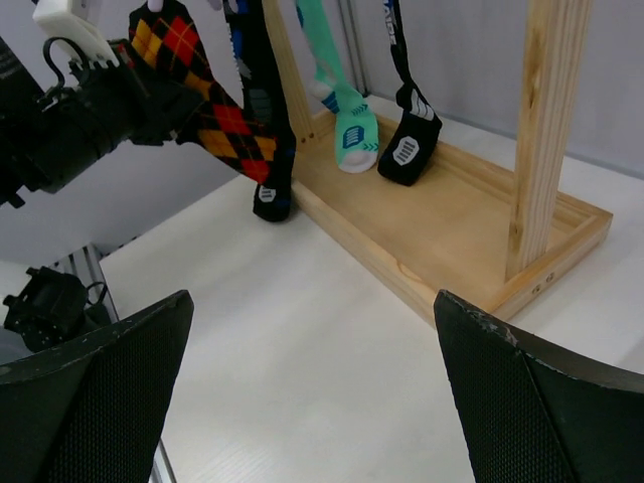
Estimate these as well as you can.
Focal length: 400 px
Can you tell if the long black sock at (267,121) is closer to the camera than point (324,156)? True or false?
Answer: True.
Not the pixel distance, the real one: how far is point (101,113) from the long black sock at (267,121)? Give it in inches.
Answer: Around 9.7in.
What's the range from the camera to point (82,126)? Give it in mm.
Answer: Around 345mm.
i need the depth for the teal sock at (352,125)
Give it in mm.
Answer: Around 710mm.
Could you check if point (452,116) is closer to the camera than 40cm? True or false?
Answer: False.
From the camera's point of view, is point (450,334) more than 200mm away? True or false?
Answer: False.
